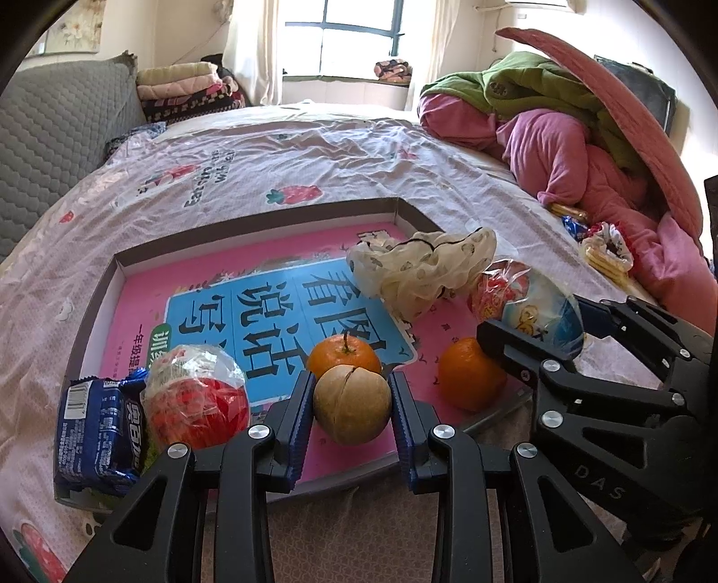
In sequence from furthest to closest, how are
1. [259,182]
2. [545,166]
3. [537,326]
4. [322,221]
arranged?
[545,166], [259,182], [322,221], [537,326]

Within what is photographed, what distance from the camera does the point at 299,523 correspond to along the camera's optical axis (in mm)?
98

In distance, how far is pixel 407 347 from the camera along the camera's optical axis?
0.573 feet

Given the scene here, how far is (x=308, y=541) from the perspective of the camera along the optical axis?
9.2cm

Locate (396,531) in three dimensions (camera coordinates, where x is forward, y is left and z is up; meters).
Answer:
(0.097, -0.020, -0.104)

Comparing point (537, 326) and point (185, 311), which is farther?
point (185, 311)

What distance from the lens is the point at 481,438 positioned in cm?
13.3

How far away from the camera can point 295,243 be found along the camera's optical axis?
249mm

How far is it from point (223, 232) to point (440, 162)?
0.446 m

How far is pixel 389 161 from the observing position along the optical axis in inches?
17.74

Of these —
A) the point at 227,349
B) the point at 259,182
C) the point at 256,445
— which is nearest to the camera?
the point at 256,445

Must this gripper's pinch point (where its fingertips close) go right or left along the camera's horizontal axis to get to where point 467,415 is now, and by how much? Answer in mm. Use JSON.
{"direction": "right", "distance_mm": 65}

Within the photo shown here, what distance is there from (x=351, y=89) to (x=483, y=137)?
87.61 inches

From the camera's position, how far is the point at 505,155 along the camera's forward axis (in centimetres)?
55.8

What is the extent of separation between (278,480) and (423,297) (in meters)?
0.136

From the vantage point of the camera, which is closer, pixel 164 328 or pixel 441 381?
pixel 441 381

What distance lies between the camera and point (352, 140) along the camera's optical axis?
523 mm

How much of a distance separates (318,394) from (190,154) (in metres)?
0.617

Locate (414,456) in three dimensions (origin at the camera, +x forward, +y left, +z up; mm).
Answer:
(72, -18, -44)

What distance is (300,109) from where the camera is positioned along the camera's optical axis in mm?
1038

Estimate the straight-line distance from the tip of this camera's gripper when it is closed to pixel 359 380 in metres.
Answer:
0.030

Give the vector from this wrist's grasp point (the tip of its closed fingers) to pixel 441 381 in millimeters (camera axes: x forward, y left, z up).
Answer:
(13, -48, -6)

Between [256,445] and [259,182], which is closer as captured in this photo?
[256,445]

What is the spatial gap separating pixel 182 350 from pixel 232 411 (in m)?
0.039

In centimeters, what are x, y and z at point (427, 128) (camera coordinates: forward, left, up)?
(73.1, -23.3, 57.6)

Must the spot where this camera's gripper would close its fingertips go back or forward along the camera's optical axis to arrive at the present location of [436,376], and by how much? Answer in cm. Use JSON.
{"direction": "forward", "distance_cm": 2.9}

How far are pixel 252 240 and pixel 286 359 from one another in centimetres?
13.8
